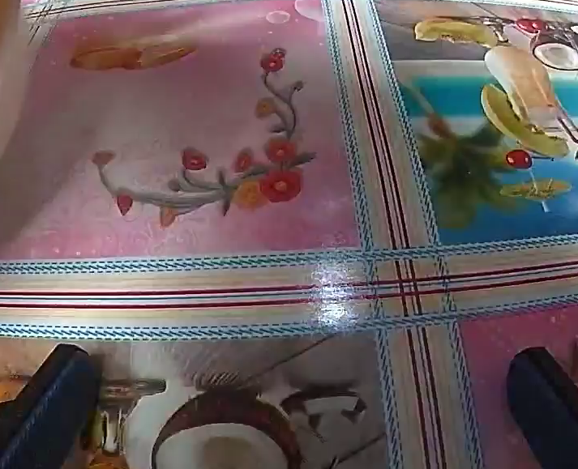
Input: Guess how far the spot at pixel (204, 299) is from the lens. I need it in mm.
Output: 128mm
Input: How far from the camera would you say the spot at pixel (405, 357) is in mm?
Output: 118mm
Input: Tell me if the spot at pixel (10, 202) is beyond 90mm from the camera. True or false?
Output: true
Input: Is the gap between the camera and the spot at pixel (570, 388) smaller than 40mm? True or false?
Output: false
Input: In this picture, how far from the camera is the spot at pixel (171, 36) in mm?
Output: 192mm
